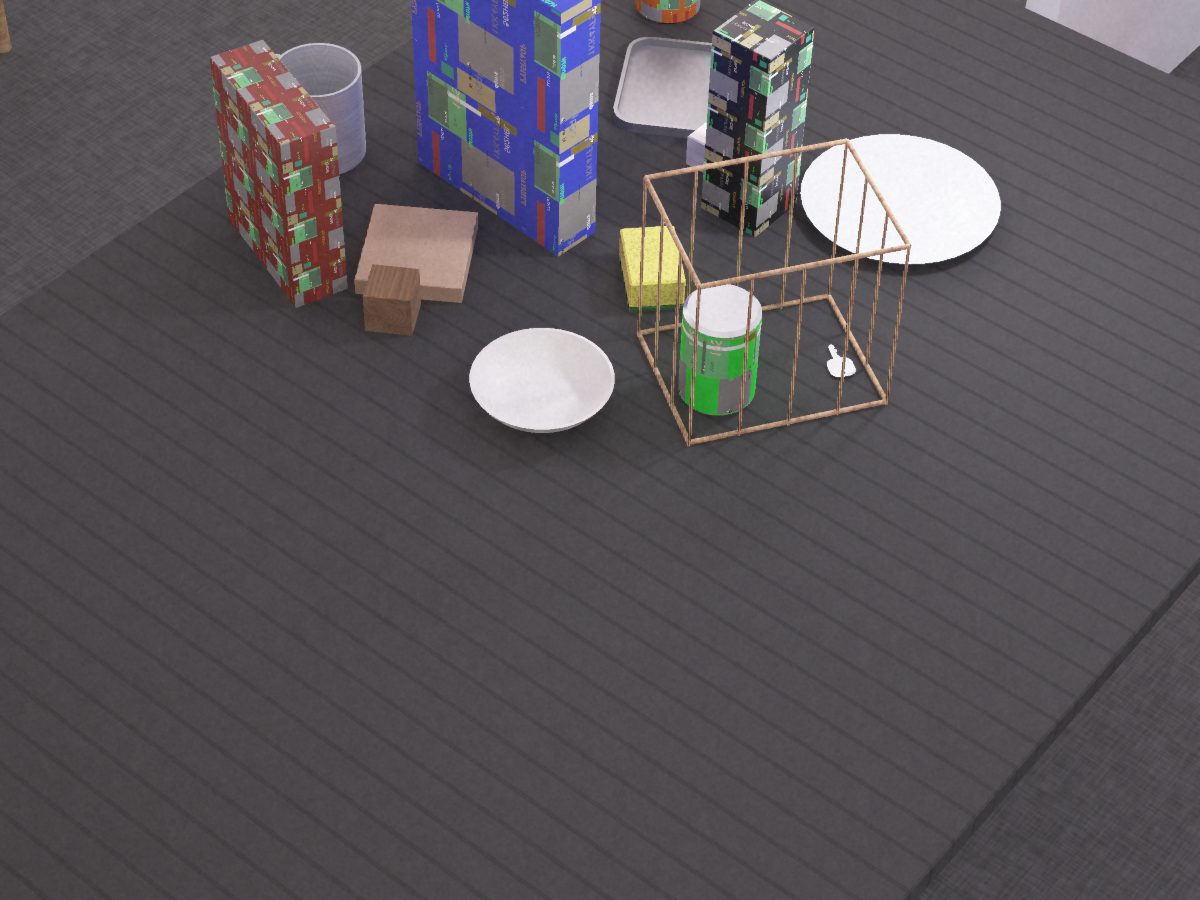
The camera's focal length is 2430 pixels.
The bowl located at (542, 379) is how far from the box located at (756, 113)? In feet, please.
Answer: 1.1
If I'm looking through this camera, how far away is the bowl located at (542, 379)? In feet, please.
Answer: 7.7
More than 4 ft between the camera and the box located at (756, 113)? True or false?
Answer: true
